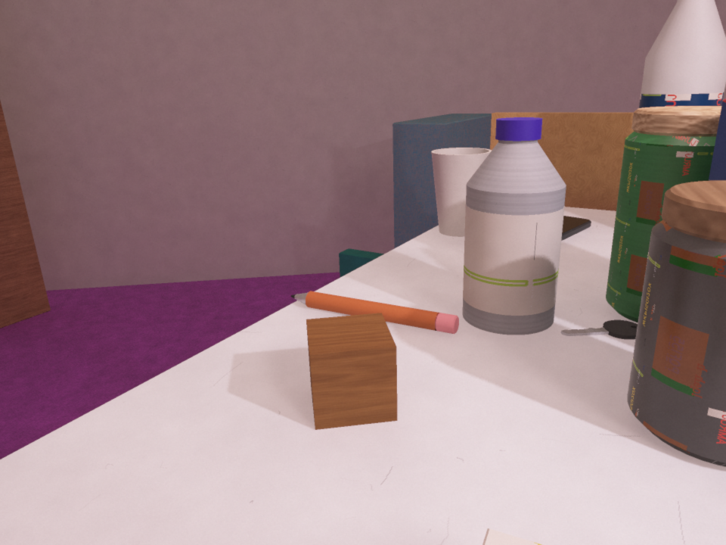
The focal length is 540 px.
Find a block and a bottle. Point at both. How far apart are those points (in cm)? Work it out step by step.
Block: pixel (352, 370), depth ≈ 27.7 cm
Bottle: pixel (513, 234), depth ≈ 35.9 cm
Gap in the image plane ≈ 12.9 cm
Depth gap = 35.9 - 27.7 = 8.2 cm
Straight-line distance = √(gap in the image plane² + depth gap²) = √(12.9² + 8.2²) = 15.3 cm
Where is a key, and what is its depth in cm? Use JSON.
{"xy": [608, 328], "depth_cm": 38.0}
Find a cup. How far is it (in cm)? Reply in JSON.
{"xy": [454, 185], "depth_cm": 60.2}
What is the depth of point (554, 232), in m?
0.366
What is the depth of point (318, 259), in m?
3.120
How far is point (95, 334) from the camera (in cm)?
245.0
